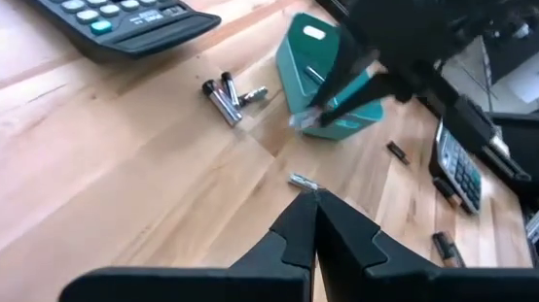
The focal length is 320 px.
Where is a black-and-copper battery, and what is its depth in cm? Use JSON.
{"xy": [212, 90], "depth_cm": 30.8}
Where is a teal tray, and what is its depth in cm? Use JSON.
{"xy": [307, 50], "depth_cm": 43.2}
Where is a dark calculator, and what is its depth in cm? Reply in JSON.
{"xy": [458, 167], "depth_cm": 49.2}
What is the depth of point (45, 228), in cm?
18.5
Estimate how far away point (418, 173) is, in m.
0.46
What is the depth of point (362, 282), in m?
0.06
